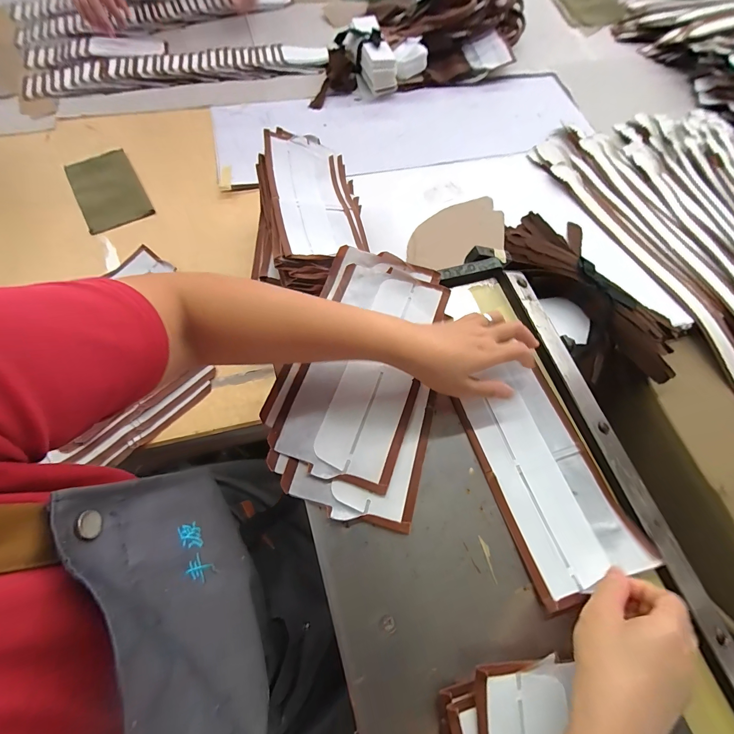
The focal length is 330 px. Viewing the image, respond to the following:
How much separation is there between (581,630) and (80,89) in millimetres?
1212

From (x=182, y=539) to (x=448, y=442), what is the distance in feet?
0.77

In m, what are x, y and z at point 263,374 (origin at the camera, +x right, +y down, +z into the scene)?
(-0.151, 0.011, 0.489)

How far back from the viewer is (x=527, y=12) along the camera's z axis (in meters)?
0.82

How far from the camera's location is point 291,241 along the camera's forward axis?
45.3cm

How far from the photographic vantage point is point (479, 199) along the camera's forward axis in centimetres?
64.5

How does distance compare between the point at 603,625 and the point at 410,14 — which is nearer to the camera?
the point at 603,625

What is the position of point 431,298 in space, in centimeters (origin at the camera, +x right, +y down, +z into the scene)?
(7.3, -7.8, 37.8)

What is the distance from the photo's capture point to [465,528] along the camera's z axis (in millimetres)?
306

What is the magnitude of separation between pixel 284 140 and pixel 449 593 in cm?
60.4

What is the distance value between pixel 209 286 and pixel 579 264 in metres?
0.54

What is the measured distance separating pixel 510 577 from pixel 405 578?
3.64 inches

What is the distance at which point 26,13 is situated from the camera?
0.85 m

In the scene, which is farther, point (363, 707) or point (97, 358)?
point (363, 707)

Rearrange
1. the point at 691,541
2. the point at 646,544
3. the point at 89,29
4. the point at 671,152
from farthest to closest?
the point at 89,29, the point at 671,152, the point at 691,541, the point at 646,544

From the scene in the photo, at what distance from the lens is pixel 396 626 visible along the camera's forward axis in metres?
0.28

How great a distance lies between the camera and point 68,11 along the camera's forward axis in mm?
847

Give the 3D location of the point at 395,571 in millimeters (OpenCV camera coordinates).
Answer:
(24, 178, 291)

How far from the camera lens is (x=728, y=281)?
56.1cm

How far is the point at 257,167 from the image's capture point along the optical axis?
1.602 feet

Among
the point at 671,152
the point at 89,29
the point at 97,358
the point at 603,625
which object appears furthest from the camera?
the point at 89,29

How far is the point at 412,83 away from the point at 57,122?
754 millimetres

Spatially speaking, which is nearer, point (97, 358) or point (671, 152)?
point (97, 358)
